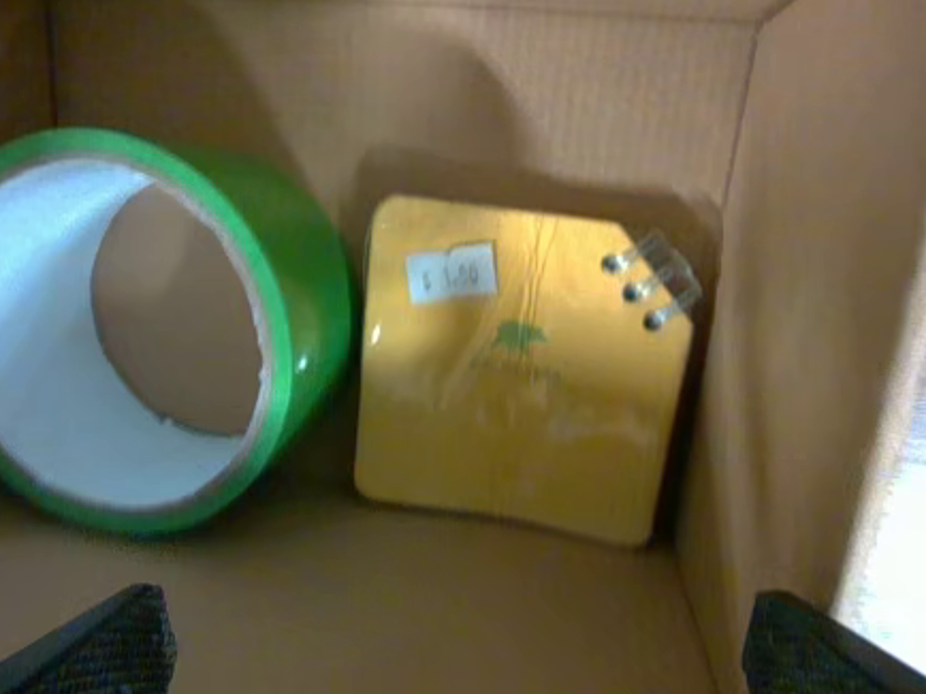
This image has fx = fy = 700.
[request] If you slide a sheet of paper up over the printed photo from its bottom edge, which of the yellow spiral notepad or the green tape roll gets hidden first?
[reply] the green tape roll
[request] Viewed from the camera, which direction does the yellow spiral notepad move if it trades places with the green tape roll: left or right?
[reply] left
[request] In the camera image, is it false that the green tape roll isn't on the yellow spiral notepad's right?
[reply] no
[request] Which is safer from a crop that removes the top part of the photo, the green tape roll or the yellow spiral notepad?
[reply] the green tape roll
